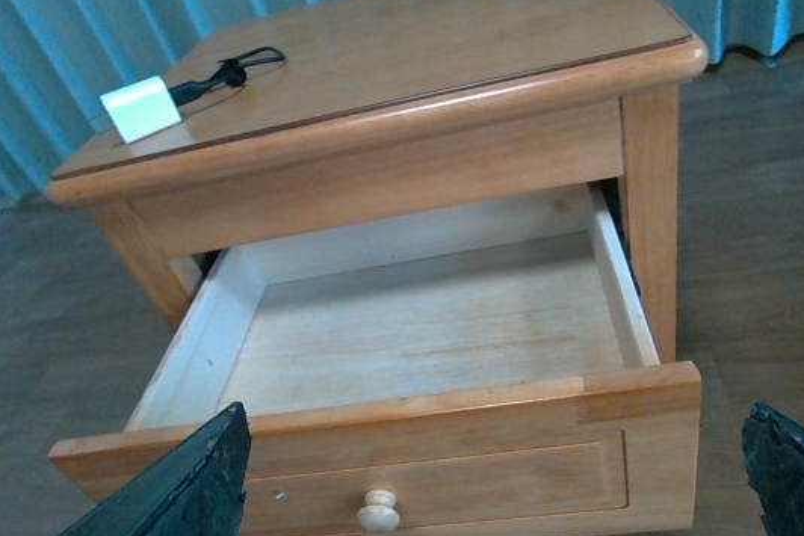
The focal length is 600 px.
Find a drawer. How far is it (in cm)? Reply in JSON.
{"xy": [455, 361], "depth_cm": 48.0}
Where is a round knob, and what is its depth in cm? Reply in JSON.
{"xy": [378, 517], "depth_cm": 34.3}
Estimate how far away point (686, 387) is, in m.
0.291
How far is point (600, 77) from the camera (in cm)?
37.7
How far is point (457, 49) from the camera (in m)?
0.459
